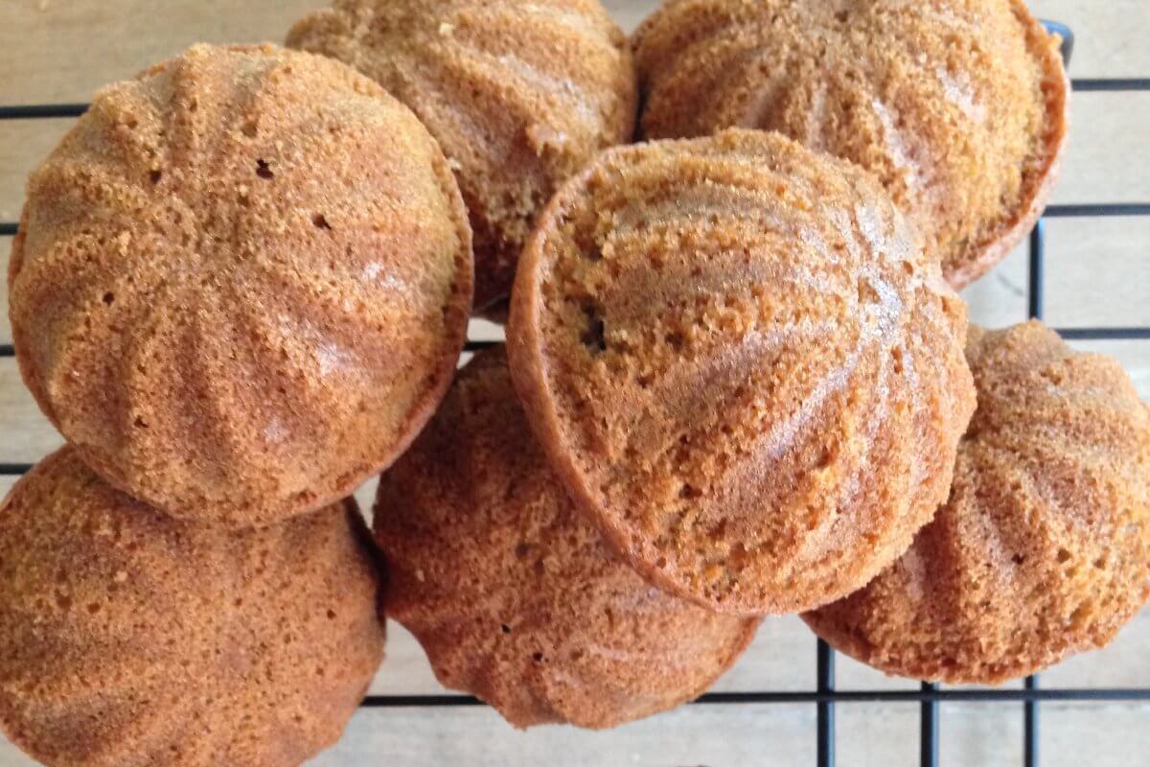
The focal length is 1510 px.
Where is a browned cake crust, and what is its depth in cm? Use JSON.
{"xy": [740, 368], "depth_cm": 20.1}
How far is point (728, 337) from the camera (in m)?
0.20
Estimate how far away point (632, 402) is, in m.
0.20
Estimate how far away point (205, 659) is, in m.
0.23
